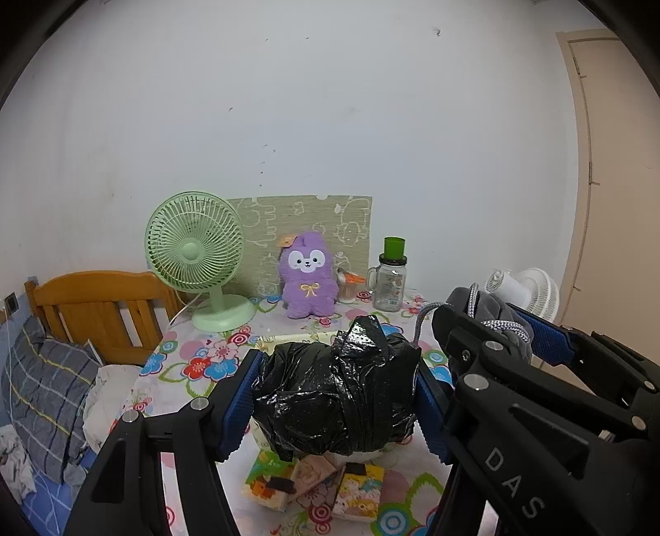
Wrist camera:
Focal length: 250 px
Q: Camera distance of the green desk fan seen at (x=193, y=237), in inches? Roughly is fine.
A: about 16 inches
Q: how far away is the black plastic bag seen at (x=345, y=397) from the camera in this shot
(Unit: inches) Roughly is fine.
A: about 3 inches
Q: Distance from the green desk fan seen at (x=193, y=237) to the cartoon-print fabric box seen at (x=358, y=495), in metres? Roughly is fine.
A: about 0.48 metres
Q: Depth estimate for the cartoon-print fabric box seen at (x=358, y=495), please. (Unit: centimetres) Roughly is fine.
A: about 21 centimetres
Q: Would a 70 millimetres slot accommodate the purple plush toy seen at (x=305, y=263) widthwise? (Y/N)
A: N
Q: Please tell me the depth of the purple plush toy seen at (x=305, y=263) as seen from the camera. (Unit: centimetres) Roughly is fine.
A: about 62 centimetres
